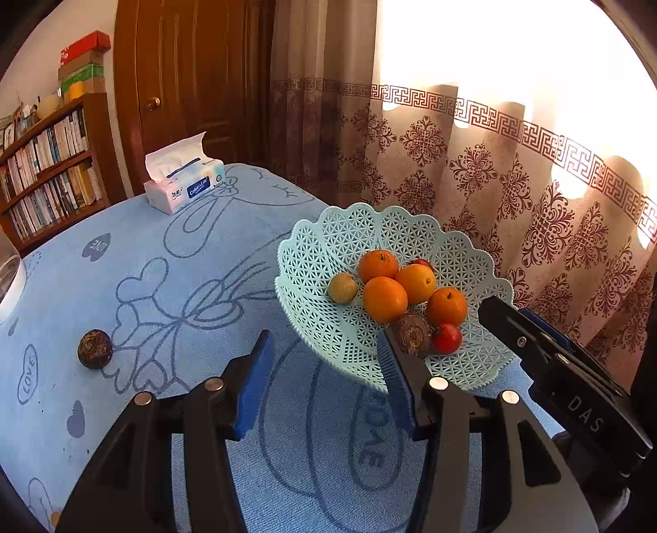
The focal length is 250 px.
| range the surface at (194,230) to the surface at (279,319) | 19.1 cm |
| the surface at (203,301) vs the surface at (155,146) closest | the surface at (203,301) |
| depth to the surface at (173,370) | 17.1 cm |
| the surface at (116,346) depth from viewpoint | 17.5 cm |
| measured depth of the surface at (208,287) | 24.1 cm |
| measured depth of the surface at (279,319) | 22.1 cm |
| sensor-to-surface at (194,230) distance | 30.9 cm |
